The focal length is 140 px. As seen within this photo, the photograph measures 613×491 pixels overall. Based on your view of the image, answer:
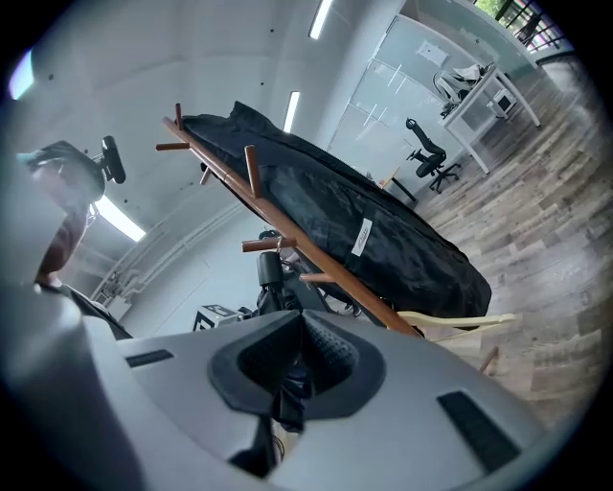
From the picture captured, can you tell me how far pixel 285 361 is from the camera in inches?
3.26

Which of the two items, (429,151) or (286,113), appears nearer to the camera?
(429,151)

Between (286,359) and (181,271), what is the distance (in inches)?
142.75

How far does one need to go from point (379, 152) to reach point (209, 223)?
4075 mm

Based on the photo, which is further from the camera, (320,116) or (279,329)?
(320,116)

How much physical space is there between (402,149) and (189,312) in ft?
18.312

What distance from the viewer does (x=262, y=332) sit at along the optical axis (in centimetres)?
7.0

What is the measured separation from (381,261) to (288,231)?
16.4cm

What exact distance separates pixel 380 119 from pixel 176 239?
4.994 metres

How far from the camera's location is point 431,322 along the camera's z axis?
0.226m

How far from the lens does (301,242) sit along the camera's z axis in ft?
0.842

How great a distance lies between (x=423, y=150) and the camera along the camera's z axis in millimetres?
2015

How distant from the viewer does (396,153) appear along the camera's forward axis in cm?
261.4

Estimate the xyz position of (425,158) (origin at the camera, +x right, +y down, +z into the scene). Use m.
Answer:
(2.038, -1.432, 1.871)

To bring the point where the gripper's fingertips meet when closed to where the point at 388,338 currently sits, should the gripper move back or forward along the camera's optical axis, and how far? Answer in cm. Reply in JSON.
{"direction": "back", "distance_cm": 4.3}

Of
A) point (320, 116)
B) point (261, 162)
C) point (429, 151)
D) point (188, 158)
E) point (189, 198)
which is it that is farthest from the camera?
point (320, 116)

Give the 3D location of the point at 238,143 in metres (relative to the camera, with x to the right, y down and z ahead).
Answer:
(-0.156, -0.224, 0.273)

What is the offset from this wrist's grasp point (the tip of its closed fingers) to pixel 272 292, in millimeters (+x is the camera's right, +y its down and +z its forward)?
(-46, 25, 104)

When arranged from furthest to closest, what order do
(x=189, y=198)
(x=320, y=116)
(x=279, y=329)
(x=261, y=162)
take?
(x=320, y=116) > (x=189, y=198) > (x=261, y=162) > (x=279, y=329)

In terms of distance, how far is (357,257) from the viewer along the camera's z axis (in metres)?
0.216

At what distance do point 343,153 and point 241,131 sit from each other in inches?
156.71

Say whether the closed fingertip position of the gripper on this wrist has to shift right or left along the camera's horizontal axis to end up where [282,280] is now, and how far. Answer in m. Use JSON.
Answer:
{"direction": "left", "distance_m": 0.034}

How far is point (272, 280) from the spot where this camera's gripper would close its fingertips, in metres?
0.125

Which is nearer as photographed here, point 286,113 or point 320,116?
point 286,113

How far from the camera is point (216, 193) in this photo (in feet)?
9.812

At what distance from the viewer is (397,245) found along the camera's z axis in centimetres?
20.4

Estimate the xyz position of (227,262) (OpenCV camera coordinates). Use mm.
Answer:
(-1718, 437, 2886)
